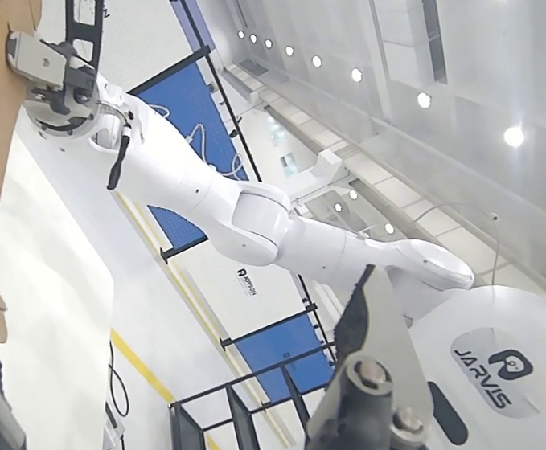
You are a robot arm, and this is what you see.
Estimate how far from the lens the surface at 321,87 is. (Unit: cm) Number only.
641.1
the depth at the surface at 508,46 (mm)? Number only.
3917
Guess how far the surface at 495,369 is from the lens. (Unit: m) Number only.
0.425
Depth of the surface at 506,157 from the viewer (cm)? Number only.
452.2
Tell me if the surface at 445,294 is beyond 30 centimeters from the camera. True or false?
True
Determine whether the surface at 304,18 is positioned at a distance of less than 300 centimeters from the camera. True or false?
False
